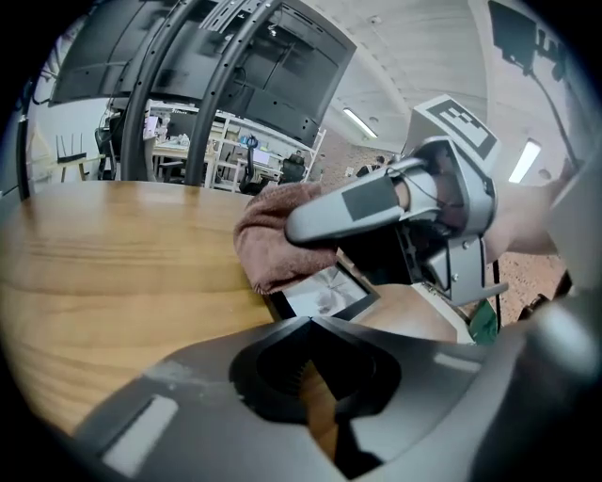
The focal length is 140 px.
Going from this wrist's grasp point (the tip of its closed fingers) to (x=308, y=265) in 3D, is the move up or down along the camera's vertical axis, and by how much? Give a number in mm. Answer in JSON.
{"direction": "up", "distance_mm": 36}

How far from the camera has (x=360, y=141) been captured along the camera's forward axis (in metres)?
3.446

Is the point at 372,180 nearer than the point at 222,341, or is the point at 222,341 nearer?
the point at 222,341

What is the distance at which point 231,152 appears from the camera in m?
2.881

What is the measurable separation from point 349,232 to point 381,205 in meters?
0.030

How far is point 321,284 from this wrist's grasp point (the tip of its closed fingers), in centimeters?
6.3

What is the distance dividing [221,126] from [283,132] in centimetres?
260.7

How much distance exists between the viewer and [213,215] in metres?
0.236

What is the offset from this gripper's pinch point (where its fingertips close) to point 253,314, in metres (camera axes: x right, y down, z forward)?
(-0.053, 0.009, 0.004)

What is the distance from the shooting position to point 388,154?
9.568ft

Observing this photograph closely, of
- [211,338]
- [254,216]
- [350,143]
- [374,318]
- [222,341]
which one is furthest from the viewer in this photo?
[350,143]

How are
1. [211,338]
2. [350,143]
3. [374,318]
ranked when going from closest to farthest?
[211,338], [374,318], [350,143]

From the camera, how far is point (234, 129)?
2.614 m

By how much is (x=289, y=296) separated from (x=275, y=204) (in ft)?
0.288

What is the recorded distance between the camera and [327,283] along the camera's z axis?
17.7 cm

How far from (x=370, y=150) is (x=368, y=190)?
446.3cm

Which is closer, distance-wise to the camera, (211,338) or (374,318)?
(211,338)

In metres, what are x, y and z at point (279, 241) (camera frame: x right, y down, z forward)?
(-0.020, -0.003, 0.117)

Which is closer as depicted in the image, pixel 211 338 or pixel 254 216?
pixel 211 338

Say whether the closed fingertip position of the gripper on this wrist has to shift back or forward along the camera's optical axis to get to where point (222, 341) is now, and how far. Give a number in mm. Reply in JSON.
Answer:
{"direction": "back", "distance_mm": 62}

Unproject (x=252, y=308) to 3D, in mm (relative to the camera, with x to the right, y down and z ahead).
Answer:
(-47, 58, 119)

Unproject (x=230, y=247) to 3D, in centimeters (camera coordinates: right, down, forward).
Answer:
(-10.0, 0.3, 18.1)

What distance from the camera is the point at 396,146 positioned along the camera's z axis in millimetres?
2680

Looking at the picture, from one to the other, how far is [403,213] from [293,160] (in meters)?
3.032

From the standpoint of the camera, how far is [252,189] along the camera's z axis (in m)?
2.014

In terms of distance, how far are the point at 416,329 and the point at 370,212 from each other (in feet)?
0.654

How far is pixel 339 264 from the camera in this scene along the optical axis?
0.750 ft
